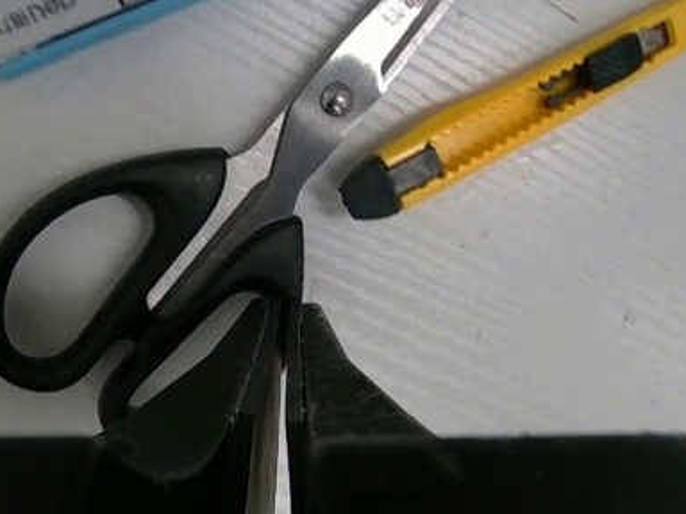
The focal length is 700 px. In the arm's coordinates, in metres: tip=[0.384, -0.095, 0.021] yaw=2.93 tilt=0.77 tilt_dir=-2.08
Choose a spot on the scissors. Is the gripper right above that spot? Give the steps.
Scissors: at (222, 245)
Spot straight below the gripper: (275, 303)
Error right in the image ≈ -0.012 m
Error up in the image ≈ 0.015 m
Image right, in the arm's axes = (cos(yaw), sin(yaw)) = (cos(2.93), sin(2.93)) = (-0.978, 0.210)
Image up, in the arm's axes = (-sin(yaw), cos(yaw)) = (-0.210, -0.978)
Move = error right · image right + error up · image up = -0.012 · (-0.978, 0.210) + 0.015 · (-0.210, -0.978) = (0.009, -0.017) m
Goal = tip + move = (0.384, -0.095) + (0.009, -0.017) = (0.393, -0.112) m
Distance to move = √(0.009² + (-0.017)²) = 0.019 m
Lined up (within 0.02 m)? 0.019 < 0.02, so yes
